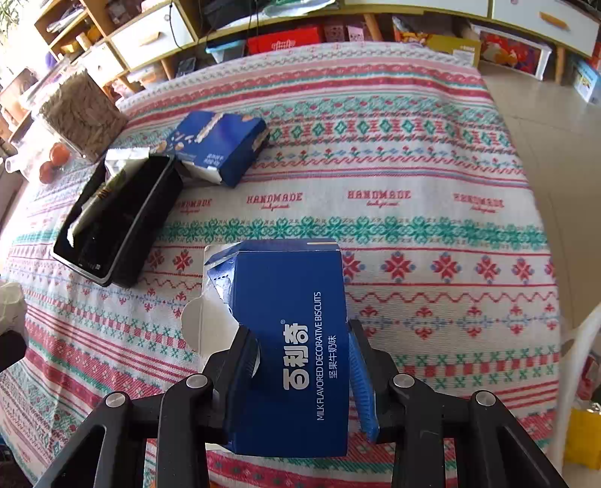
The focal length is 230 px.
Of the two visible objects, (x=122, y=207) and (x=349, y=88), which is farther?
(x=349, y=88)

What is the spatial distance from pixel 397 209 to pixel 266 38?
2.927ft

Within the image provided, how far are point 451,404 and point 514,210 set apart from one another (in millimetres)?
146

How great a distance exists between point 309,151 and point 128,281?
164 mm

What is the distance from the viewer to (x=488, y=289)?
121 mm

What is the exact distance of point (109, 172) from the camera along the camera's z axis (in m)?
0.197

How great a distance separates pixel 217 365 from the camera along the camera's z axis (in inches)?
3.11

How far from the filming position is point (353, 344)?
91mm

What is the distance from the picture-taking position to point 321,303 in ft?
0.324

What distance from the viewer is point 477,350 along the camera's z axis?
11.0cm

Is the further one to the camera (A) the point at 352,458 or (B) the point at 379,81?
(B) the point at 379,81

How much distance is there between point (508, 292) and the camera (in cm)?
11.8

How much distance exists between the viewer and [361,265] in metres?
0.142

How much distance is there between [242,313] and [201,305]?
1.07 inches

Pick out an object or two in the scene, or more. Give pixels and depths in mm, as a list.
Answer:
- blue biscuit box (289,338): 95 mm
- tablecloth (394,158): 167 mm

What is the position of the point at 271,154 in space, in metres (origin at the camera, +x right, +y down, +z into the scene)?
(-0.022, -0.073, 0.193)

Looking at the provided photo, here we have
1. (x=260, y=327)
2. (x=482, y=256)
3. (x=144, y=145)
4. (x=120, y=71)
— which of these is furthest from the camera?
(x=120, y=71)

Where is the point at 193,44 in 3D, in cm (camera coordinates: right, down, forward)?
(-35.5, -68.1, 63.3)
